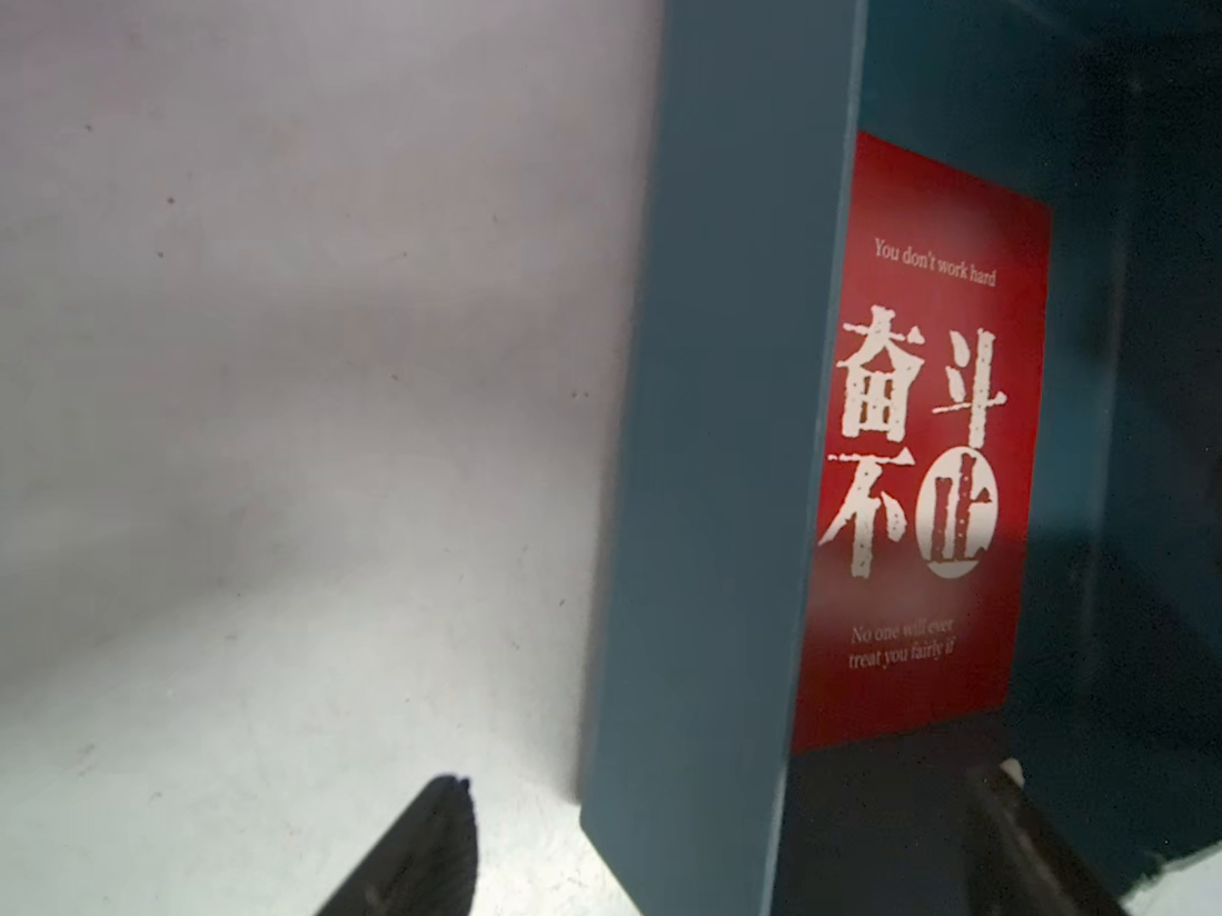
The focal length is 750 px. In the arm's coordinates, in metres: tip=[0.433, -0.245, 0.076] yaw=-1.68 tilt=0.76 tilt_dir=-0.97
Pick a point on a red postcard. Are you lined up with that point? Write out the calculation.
Red postcard: pixel (920, 543)
Going straight down, the gripper lands at: (519, 661)
Offset right in the image ≈ 0.108 m
Offset up in the image ≈ 0.009 m
Image right, in the arm's axes = (cos(yaw), sin(yaw)) = (cos(-1.68), sin(-1.68)) = (-0.109, -0.994)
Image up, in the arm's axes = (-sin(yaw), cos(yaw)) = (0.994, -0.109)
Move = offset right * image right + offset up * image up = 0.108 * (-0.109, -0.994) + 0.009 * (0.994, -0.109) = (-0.003, -0.108) m
Target = tip + move = (0.433, -0.245) + (-0.003, -0.108) = (0.430, -0.353) m
Distance to move = sqrt((-0.003)^2 + (-0.108)^2) = 0.108 m
Lined up (within 0.02 m)? 0.108 >= 0.02, so no
